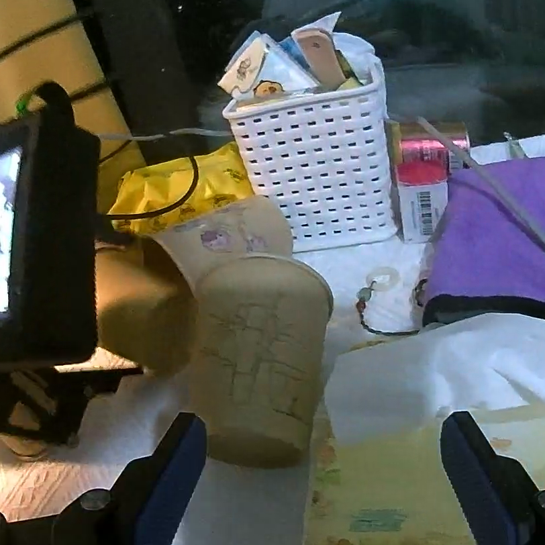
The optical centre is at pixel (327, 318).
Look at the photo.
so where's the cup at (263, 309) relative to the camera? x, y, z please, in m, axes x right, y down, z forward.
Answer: (-0.026, -0.001, 0.176)
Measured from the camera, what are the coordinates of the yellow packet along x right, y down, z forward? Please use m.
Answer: (-0.135, -0.096, 0.293)
